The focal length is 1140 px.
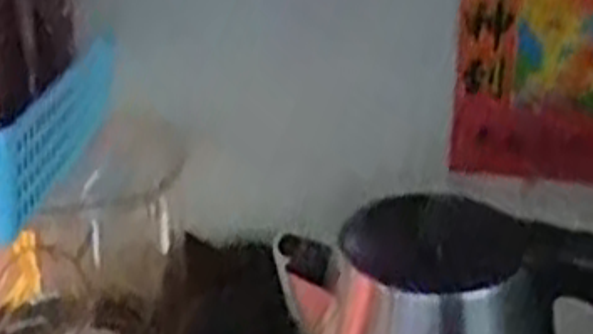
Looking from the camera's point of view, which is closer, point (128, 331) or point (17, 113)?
point (17, 113)

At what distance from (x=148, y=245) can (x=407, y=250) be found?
0.257 meters

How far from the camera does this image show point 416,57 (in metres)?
0.915

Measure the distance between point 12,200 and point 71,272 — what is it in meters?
0.214

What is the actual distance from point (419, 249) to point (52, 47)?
0.920 ft

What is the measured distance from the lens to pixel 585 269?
665 millimetres

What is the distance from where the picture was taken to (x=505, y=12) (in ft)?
2.813

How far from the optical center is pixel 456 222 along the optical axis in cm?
70.1

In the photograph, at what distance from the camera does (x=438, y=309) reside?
0.643 m

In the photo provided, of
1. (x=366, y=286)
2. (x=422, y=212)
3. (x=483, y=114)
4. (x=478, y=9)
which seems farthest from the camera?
(x=483, y=114)

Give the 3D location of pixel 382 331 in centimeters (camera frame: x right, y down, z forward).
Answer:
(4.9, 9.4, 65.4)

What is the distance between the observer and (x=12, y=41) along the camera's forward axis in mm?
700

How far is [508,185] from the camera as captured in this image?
3.199 feet

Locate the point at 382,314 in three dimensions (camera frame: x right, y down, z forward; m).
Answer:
(0.049, 0.084, 0.650)

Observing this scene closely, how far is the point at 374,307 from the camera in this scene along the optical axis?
0.648 metres

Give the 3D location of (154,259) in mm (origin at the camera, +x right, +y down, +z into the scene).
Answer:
(-115, 75, 925)

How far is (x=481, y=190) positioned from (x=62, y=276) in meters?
0.358

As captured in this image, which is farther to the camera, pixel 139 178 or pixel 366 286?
pixel 139 178

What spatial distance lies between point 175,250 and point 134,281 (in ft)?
0.193

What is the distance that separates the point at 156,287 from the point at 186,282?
36 mm

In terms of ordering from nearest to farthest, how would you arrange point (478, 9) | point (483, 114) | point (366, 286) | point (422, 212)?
point (366, 286) → point (422, 212) → point (478, 9) → point (483, 114)

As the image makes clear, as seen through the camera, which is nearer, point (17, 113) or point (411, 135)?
point (17, 113)

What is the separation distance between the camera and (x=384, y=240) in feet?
2.536
